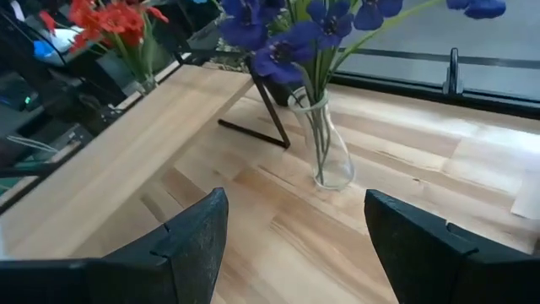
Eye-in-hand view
Query: How far is the bloom at (334,20) in front of your fingers, counting only the gripper's forward direction in centimeters? Leave out the unit.
Result: 14.7
Query: Horizontal and vertical move so the jaws point at the bloom at (334,20) in centimeters? Leave out the unit. Count right and down as positive.
Result: [3.7, -7.8]
